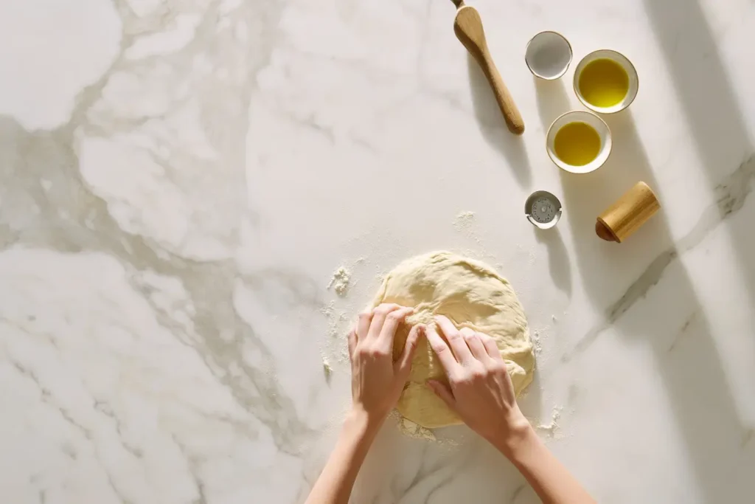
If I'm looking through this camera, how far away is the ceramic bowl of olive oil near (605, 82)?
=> Around 118.7cm.
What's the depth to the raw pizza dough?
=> I'd say 116.3cm.
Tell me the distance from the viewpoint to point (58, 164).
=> It's 127.7cm away.
